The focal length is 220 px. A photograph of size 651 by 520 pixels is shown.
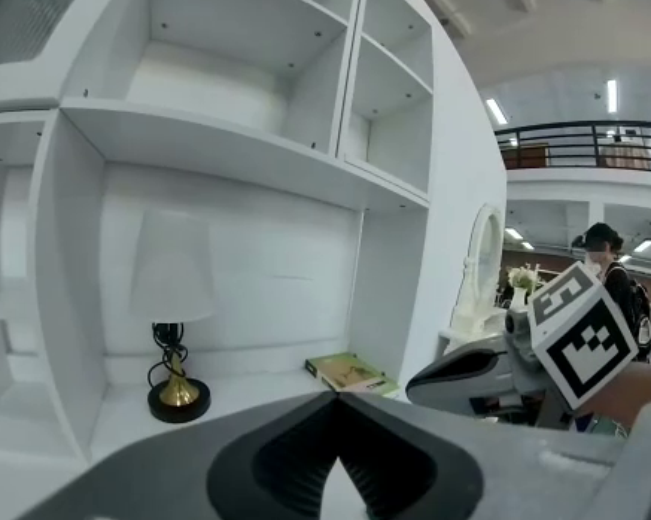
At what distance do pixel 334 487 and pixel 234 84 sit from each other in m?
0.85

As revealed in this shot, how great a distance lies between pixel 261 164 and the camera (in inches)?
15.40

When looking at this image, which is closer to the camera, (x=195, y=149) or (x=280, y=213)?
(x=195, y=149)

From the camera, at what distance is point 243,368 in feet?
1.75

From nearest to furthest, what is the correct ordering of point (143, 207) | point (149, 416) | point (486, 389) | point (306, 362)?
point (486, 389), point (149, 416), point (143, 207), point (306, 362)

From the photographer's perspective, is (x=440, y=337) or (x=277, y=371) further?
(x=440, y=337)

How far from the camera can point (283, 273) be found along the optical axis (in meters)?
0.60

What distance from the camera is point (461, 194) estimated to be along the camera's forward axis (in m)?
1.10

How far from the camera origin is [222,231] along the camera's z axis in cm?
50.7

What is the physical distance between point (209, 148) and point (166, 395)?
1.515 ft

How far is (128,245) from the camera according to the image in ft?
1.29

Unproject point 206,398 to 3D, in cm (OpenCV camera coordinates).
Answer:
(-24.8, 27.9, 38.1)

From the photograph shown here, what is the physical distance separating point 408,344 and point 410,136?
1.850ft

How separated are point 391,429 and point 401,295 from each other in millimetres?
535

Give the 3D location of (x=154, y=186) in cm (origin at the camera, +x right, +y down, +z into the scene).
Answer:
(-36.6, -16.3, 41.3)

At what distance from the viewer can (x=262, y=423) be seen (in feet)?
0.22

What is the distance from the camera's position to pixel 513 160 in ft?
10.13

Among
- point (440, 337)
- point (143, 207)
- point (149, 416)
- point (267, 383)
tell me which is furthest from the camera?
point (440, 337)

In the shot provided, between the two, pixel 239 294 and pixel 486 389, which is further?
pixel 239 294

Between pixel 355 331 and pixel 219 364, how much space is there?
41.5 centimetres

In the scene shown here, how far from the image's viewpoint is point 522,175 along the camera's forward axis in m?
2.65

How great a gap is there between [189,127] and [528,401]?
0.46 metres

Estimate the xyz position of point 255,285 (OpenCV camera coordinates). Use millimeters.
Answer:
(-180, 63, 561)
